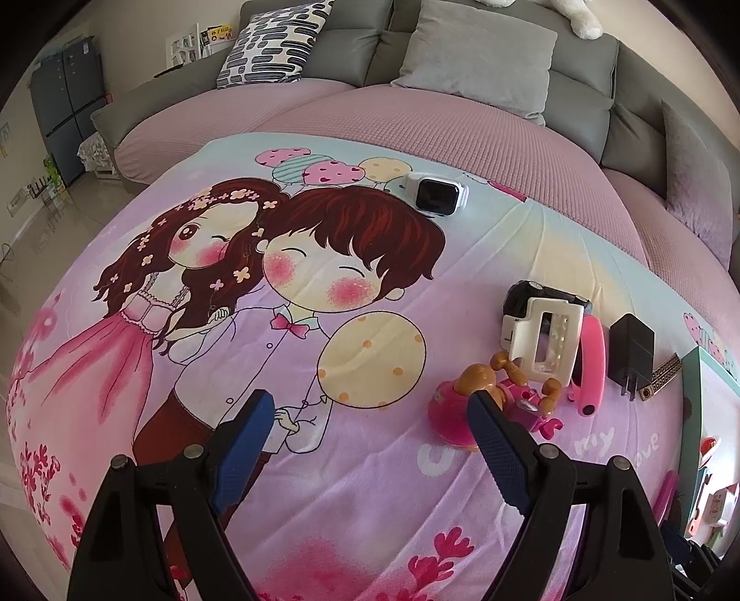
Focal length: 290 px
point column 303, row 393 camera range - 156 millimeters.
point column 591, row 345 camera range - 126 millimeters.
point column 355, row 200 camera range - 240 millimeters.
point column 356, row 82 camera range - 705 millimeters.
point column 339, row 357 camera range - 169 millimeters.
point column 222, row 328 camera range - 173 millimeters.
